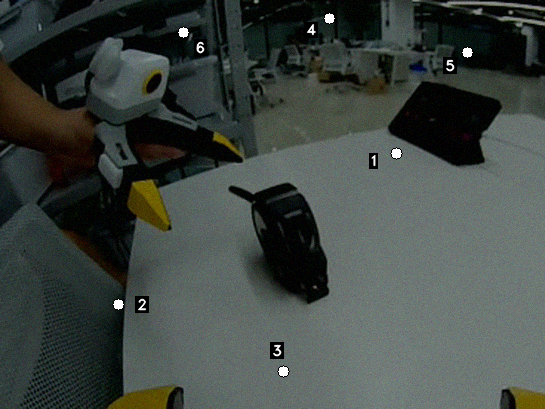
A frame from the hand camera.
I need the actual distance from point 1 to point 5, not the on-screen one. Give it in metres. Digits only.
5.80
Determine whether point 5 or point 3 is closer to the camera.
point 3
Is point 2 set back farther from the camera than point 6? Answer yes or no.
No.
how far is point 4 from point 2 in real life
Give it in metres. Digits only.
6.22
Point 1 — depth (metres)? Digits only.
0.52
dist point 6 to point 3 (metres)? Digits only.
2.28
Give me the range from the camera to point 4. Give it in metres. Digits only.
5.21
